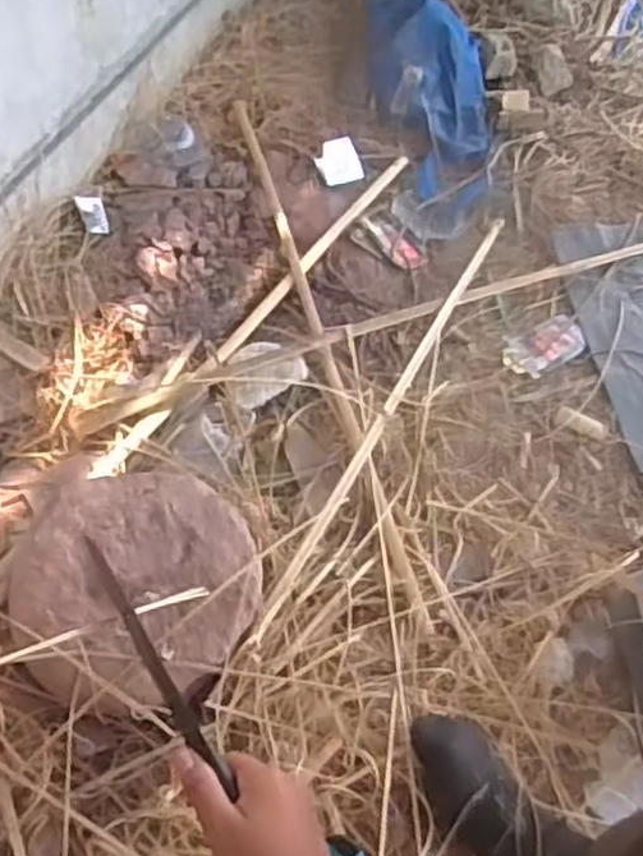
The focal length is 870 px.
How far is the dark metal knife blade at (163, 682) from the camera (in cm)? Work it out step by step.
Edges: (85, 544), (238, 800)
Real span ≈ 21.8 cm
Span in the image = √((238 - 85)² + (800 - 544)²) = 298 px
Depth = focal length × real span / span in the image = 870 × 21.8 / 298 = 63.6 cm
